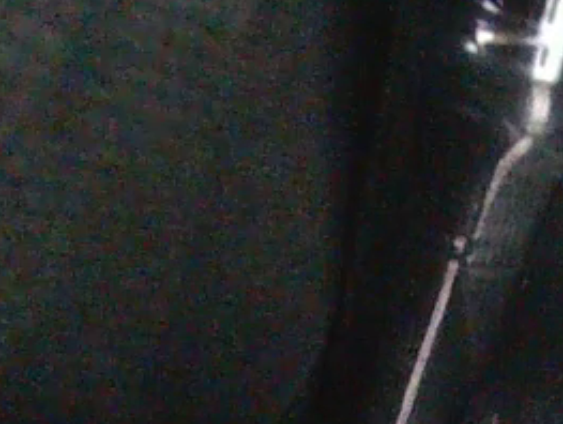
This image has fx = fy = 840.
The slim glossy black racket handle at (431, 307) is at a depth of 0.115 m.
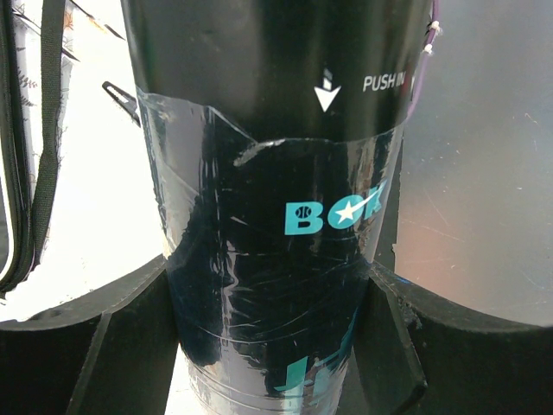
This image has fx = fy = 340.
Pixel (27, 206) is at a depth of 0.314 m.
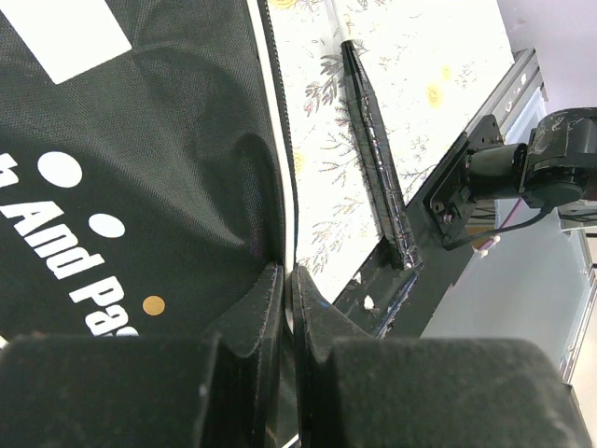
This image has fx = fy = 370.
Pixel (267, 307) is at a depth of 0.097 m.
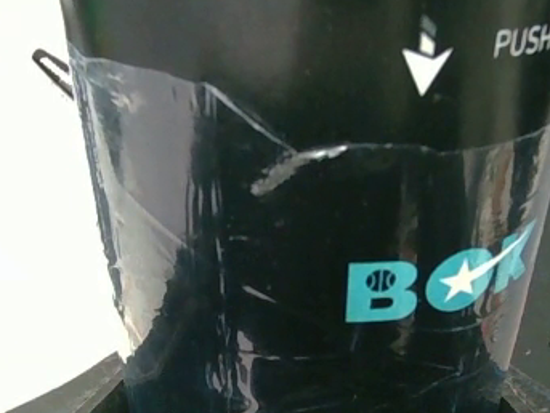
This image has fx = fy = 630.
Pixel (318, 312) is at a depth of 0.071 m.
